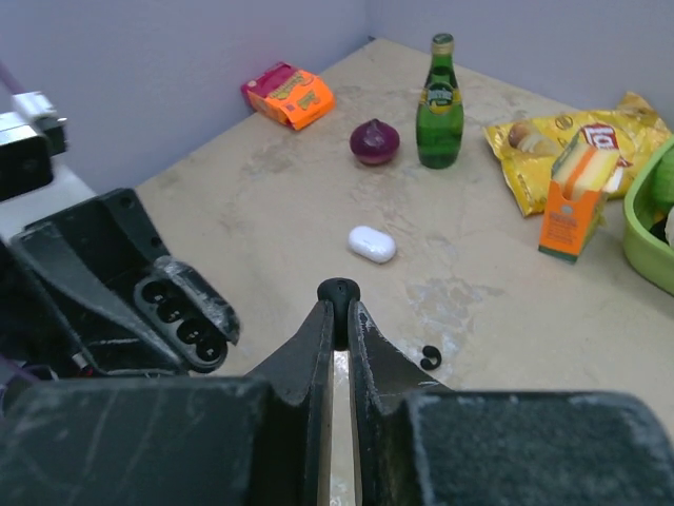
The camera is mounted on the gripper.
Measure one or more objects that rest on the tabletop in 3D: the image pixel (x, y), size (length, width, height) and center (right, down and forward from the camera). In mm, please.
orange cardboard box: [571, 217], [62, 55, 113], [266, -43, 466] mm
white oval object: [372, 244], [60, 36, 25], [47, -8, 543] mm

